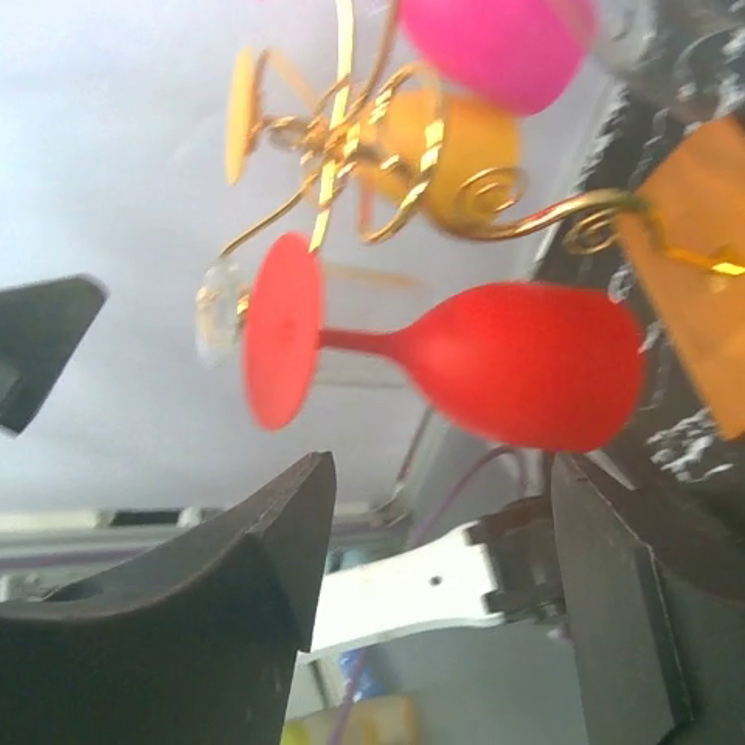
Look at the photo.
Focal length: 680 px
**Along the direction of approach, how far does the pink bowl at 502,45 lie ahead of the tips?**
Around 29 cm to go.

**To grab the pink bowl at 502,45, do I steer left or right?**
Confirmed: right.

